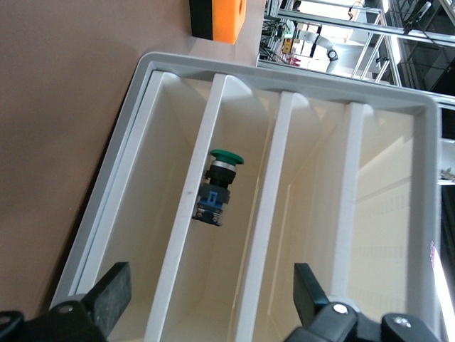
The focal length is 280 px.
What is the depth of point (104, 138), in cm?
25.1
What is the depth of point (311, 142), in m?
0.354
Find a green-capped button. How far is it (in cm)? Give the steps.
Position in the image: (217, 186)
Endpoints: (204, 222), (228, 151)
Size in the image = √((228 − 204)² + (222 − 151)²) = 75 px
Actual size ≈ 7.7 cm
Distance = focal length × actual size ÷ size in the image = 280 × 7.7 ÷ 75 = 28.7 cm
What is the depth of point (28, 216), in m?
0.185
